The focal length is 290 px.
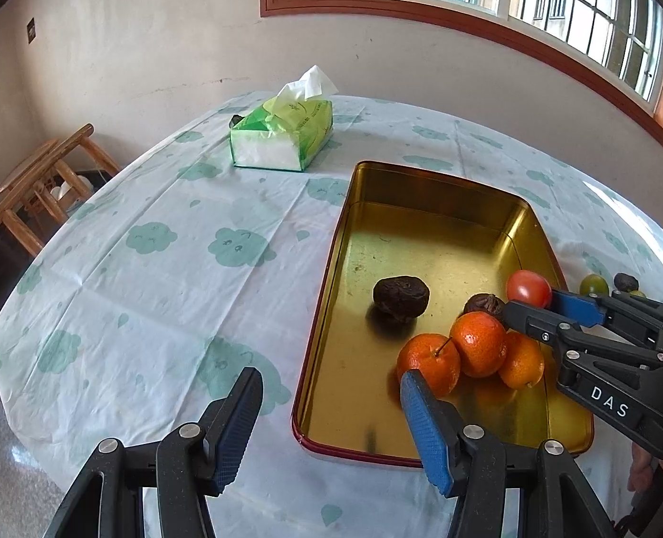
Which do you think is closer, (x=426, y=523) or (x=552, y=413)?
(x=426, y=523)

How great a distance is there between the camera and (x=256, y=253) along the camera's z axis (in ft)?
0.790

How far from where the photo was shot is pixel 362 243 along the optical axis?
24.9 cm

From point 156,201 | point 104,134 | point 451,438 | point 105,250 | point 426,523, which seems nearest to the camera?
point 451,438

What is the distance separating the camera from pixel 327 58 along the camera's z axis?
77.1 centimetres

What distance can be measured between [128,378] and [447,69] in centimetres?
100.4

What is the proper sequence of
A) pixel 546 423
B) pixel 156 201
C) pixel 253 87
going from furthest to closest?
1. pixel 253 87
2. pixel 156 201
3. pixel 546 423

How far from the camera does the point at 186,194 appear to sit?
0.301 m

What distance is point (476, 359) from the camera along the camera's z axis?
5.86 inches

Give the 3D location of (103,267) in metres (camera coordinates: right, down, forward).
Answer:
(-0.228, -0.008, 0.229)

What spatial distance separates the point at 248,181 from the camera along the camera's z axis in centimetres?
31.5

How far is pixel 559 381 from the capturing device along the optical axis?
0.091 meters

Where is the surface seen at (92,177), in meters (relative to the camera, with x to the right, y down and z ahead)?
(-1.567, -0.659, 1.391)

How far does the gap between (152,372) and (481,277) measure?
272mm

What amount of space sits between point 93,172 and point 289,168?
1.901 meters

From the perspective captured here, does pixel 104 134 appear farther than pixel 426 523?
Yes

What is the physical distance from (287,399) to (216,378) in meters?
0.049

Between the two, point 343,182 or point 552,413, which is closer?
point 552,413

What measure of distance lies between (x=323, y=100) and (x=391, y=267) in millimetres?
276

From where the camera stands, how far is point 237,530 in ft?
0.348

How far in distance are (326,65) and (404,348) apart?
95.9 cm

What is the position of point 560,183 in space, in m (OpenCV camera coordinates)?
(0.412, -0.168, 0.393)

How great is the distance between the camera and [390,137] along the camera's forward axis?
411mm
